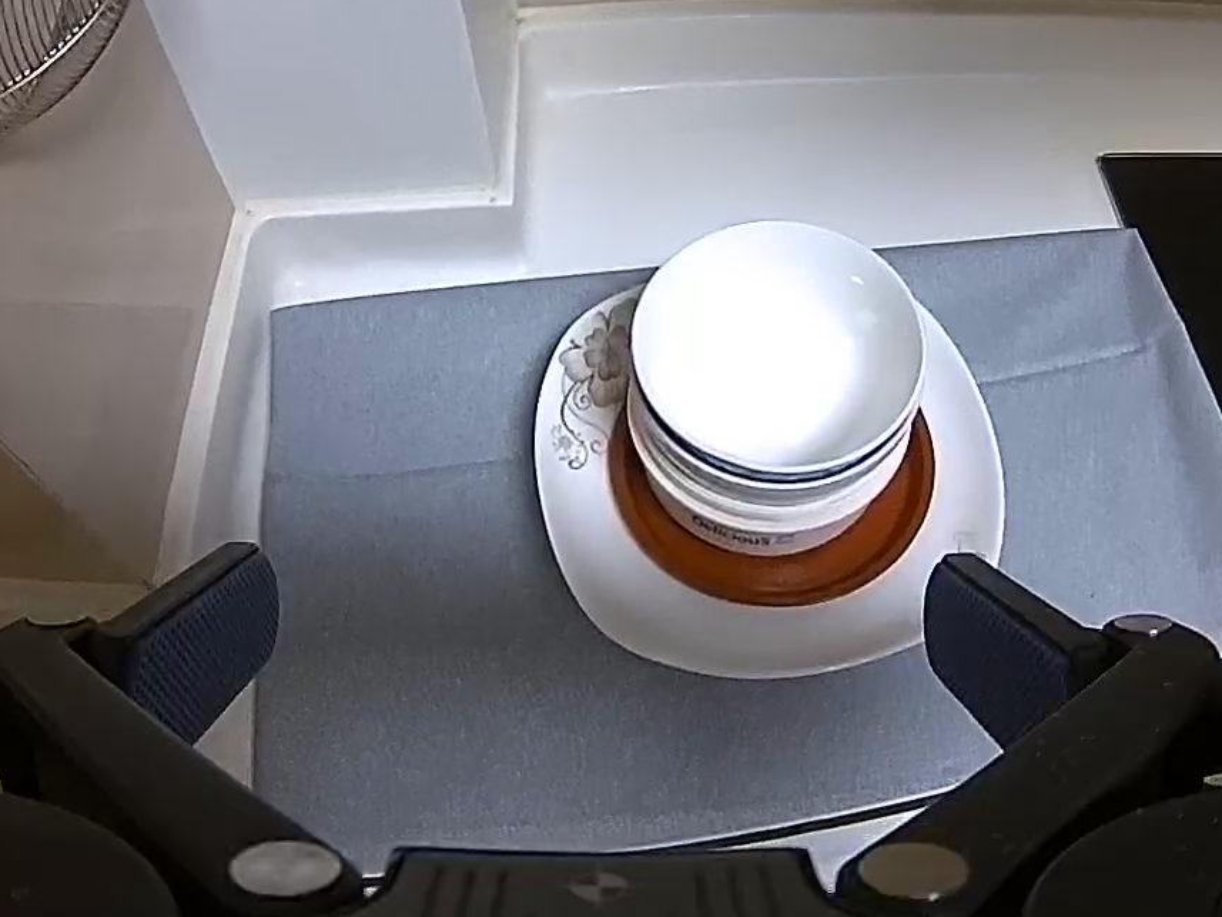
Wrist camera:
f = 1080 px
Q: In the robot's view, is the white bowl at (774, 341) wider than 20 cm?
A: no
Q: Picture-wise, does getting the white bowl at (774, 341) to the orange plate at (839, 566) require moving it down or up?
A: down
